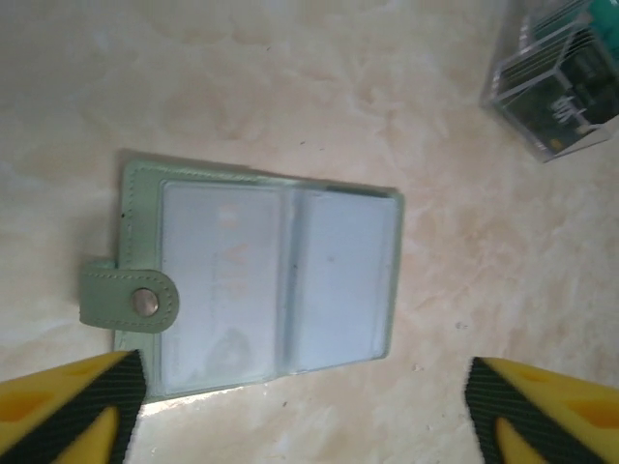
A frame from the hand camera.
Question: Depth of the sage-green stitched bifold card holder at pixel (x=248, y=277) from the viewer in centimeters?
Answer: 18.2 centimeters

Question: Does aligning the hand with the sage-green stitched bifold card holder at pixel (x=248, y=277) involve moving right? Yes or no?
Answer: no

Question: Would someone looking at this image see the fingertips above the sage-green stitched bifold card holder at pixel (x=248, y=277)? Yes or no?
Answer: no

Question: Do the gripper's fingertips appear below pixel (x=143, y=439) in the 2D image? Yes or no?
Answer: no

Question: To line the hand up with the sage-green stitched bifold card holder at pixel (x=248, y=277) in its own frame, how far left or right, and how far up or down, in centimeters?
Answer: 2.8 centimeters left, 2.6 centimeters down

